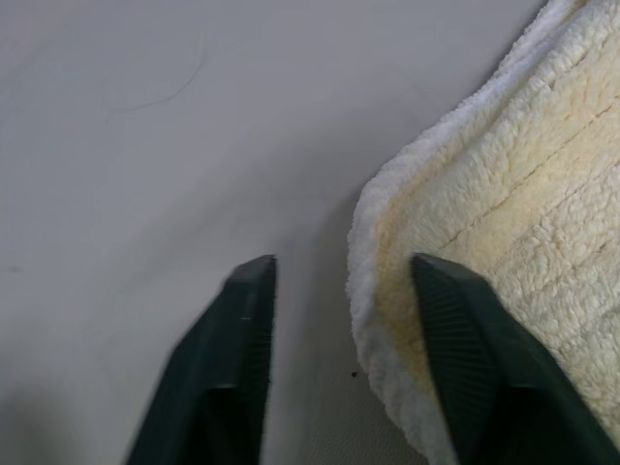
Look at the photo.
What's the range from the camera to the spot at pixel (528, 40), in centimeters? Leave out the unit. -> 11.9
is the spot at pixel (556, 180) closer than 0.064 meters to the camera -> No.
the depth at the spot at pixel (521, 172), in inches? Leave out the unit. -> 4.0
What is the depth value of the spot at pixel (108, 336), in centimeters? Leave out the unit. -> 14.1
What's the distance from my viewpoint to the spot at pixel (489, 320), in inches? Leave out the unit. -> 2.7
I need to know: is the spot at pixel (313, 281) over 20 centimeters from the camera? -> No.
